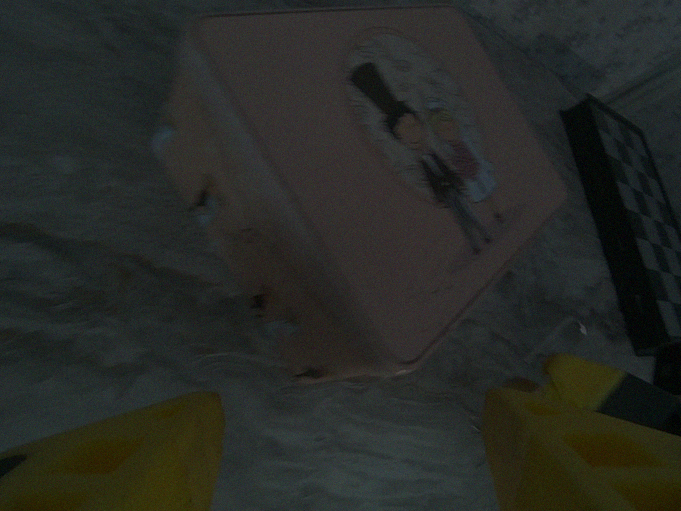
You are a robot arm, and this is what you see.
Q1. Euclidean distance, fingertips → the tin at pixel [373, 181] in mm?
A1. 127 millimetres

